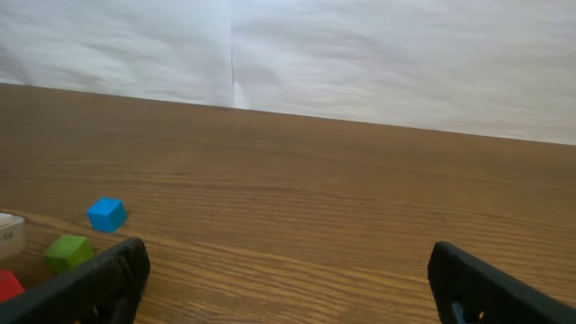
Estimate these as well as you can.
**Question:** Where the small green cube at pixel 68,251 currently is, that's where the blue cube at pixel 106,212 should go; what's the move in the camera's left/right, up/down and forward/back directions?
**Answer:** Left 0.4 centimetres, then down 2.8 centimetres, then back 5.1 centimetres.

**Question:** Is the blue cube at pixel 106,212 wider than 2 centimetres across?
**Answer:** Yes.

